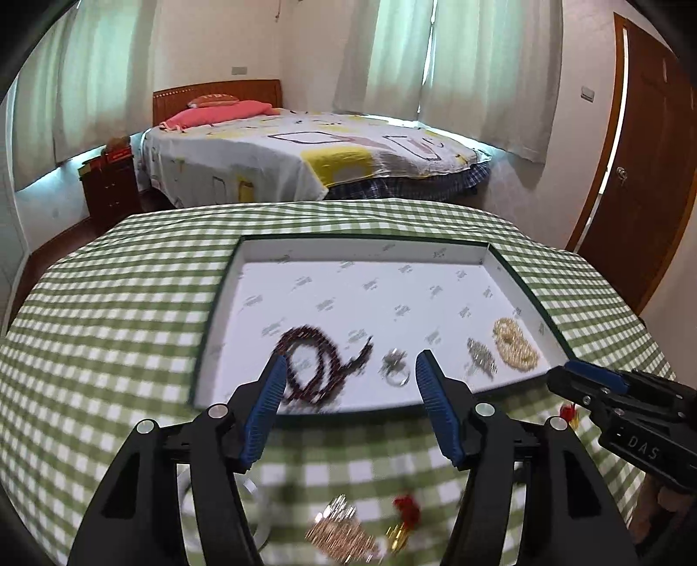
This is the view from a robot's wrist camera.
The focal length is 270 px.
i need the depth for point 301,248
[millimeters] approx. 307 mm
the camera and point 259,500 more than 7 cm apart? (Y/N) Y
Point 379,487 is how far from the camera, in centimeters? approx. 14 cm
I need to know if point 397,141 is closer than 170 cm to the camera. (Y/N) Y
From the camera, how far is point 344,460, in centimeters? approx. 15 cm
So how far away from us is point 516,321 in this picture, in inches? approx. 11 in
